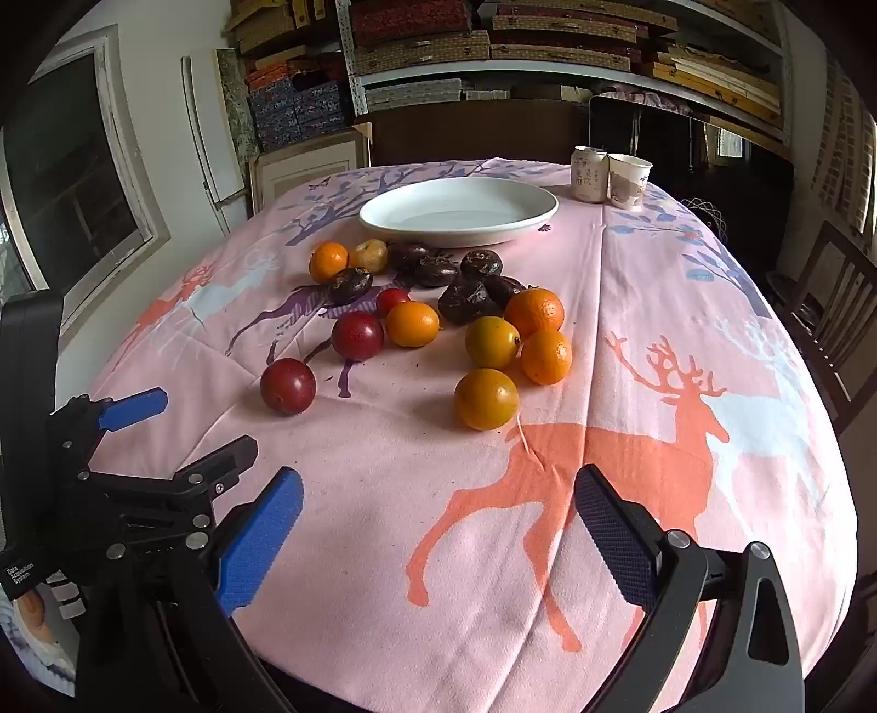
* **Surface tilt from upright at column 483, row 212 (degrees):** 86 deg
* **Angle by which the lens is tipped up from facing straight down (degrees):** 49 deg
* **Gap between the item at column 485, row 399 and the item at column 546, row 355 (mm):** 28 mm
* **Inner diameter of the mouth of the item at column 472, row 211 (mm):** 242 mm
